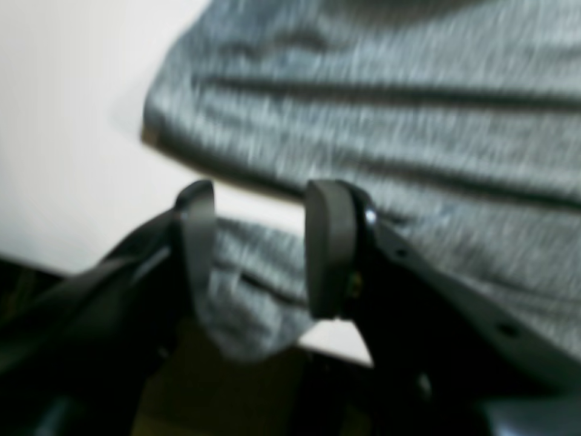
distance from the table at (22, 151) to the point at (452, 89), in cm? Reply in plain English.
It comes to 27.9 centimetres.
closer one? the point at (57, 252) / the point at (452, 89)
Reply in plain English.
Looks like the point at (57, 252).
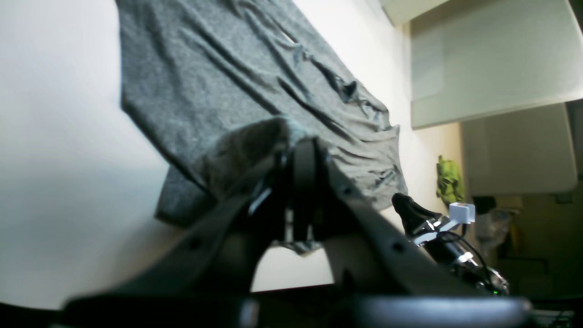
distance from the t-shirt at (227, 68) to the point at (368, 145), in cm? Reply in plain English.
It comes to 39.1 centimetres.
closer one? the t-shirt at (227, 68) / the table at (55, 137)
Reply in plain English.
Looks like the table.
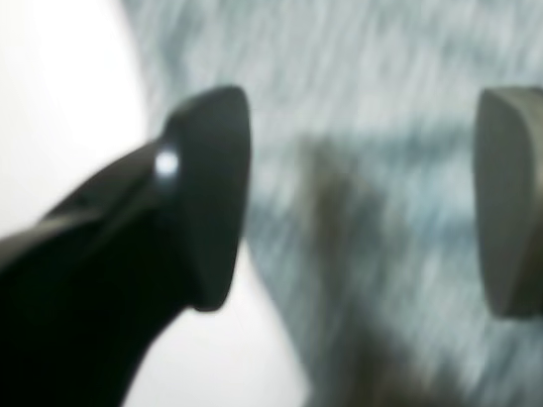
distance from the point at (188, 376) to the point at (21, 49), in cm? Reply in plain English.
It comes to 15.5 centimetres.
closer one? the point at (517, 337) / the point at (56, 69)
Reply in plain English.
Looks like the point at (517, 337).
